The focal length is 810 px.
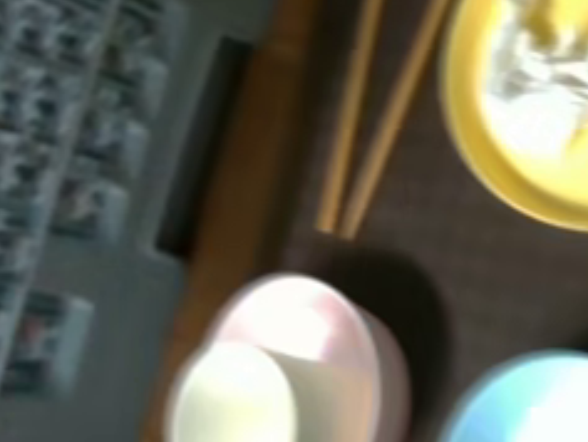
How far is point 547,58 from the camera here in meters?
0.382

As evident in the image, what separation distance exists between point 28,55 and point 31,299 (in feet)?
0.927

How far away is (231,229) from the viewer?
537 millimetres

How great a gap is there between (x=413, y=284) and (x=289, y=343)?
3.17 inches

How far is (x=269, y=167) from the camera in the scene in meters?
0.526

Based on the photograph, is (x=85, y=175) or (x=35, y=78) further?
(x=35, y=78)

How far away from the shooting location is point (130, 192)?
1.702 feet

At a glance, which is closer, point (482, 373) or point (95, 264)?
point (482, 373)

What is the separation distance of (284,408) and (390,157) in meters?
0.165

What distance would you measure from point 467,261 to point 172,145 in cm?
21.1

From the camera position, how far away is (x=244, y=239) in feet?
1.732

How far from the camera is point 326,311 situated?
0.430 m

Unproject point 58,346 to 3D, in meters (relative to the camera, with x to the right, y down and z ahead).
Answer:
(-0.133, 0.074, 0.511)

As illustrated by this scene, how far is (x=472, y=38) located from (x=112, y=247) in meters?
0.248

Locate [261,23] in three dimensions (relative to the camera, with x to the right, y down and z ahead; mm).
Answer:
(-18, -129, 554)

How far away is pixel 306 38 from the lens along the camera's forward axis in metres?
0.529

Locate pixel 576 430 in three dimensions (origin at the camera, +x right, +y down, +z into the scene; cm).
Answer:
(12.7, 9.5, 34.5)

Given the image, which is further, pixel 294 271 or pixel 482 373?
pixel 294 271

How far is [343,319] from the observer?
0.420 meters

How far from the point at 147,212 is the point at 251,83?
10.8 cm

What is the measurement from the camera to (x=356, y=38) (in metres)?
0.499

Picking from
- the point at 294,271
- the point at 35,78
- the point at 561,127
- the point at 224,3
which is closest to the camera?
the point at 561,127

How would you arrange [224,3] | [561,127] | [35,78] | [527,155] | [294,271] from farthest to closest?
[35,78], [224,3], [294,271], [527,155], [561,127]
